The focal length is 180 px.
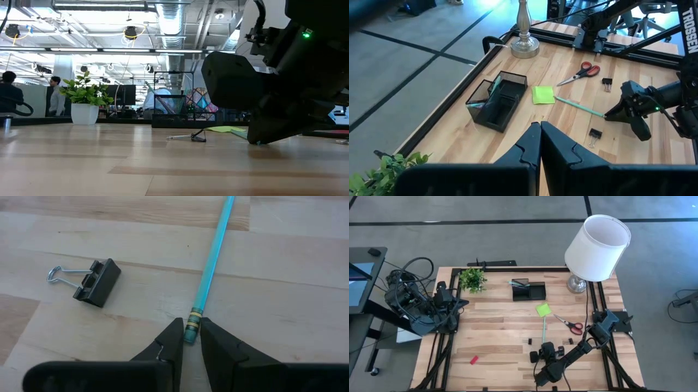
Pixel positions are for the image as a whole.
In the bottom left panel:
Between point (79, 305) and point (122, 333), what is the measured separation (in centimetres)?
3.2

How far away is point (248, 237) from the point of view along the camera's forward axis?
109mm

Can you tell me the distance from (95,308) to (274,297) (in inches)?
3.87

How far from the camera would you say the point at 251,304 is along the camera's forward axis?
0.092m

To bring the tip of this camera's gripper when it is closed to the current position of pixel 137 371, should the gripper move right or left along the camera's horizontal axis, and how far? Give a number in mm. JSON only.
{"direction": "left", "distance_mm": 18}

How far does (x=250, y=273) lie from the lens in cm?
9.9

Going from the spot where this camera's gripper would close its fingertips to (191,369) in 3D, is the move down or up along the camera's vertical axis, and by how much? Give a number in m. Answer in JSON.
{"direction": "down", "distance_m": 0.017}

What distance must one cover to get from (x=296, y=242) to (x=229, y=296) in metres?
0.054

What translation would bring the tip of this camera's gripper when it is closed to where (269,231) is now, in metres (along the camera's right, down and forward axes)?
(0.048, -0.058, 0.000)

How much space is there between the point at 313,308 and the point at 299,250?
3.5 centimetres

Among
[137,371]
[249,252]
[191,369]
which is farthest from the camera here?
[249,252]

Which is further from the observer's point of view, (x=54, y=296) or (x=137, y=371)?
(x=54, y=296)

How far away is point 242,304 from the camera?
0.305 ft

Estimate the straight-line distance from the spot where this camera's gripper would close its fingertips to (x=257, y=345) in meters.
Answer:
0.039

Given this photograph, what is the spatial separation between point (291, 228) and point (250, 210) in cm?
2.8

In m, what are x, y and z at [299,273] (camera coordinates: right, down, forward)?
(0.068, -0.012, 0.097)

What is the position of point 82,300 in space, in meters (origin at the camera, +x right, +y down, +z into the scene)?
(-0.050, 0.003, 0.096)

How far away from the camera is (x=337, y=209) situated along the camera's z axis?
11.5 cm

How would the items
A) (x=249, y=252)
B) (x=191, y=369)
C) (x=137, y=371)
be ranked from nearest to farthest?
(x=137, y=371) < (x=191, y=369) < (x=249, y=252)

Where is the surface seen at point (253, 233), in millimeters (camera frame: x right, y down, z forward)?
(49, -38, 110)

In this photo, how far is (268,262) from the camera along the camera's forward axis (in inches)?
3.97

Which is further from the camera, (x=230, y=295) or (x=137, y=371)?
(x=230, y=295)

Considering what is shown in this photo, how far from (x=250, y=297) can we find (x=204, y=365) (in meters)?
0.043

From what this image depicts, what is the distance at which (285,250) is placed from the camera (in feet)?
0.338

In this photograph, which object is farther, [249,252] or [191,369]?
[249,252]

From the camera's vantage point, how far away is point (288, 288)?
0.094 metres

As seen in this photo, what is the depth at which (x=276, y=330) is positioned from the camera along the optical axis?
3.42 inches
